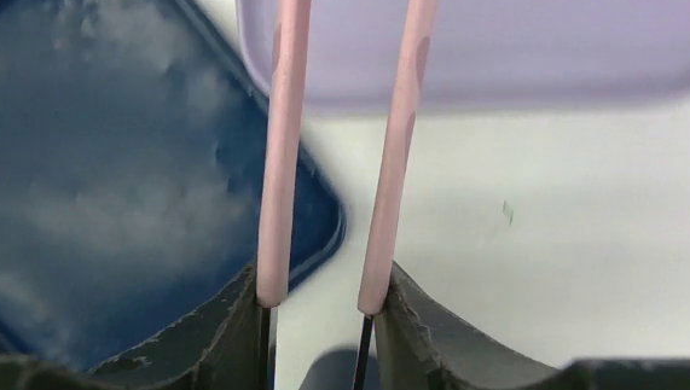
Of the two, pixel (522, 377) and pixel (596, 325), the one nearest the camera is pixel (522, 377).
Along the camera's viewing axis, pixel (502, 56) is 0.239 m out.
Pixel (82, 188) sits 0.240 m from the camera.
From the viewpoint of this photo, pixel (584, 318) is 0.270 m away.
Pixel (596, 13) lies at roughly 0.236 m from the camera.
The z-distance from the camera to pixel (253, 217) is 0.247 m.
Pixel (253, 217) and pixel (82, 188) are 0.081 m apart.
